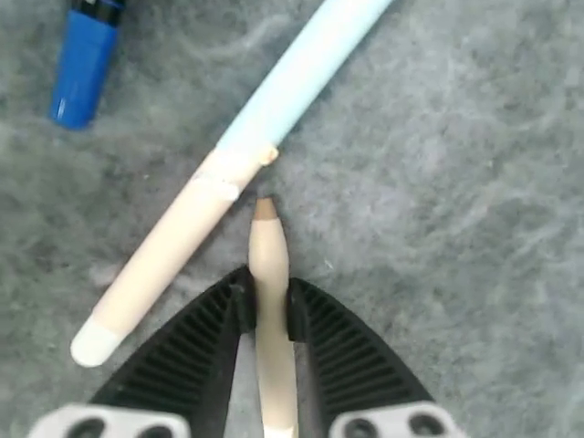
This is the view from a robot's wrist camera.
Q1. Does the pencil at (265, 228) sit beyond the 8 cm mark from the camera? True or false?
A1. true

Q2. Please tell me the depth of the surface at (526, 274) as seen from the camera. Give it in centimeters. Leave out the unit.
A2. 12.3

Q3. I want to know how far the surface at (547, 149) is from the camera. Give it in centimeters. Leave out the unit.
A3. 11.3

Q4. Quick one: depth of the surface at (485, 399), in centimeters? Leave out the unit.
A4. 13.5

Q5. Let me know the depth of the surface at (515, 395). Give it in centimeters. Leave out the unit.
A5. 13.5

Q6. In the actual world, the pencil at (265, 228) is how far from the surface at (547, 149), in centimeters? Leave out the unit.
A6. 8.0

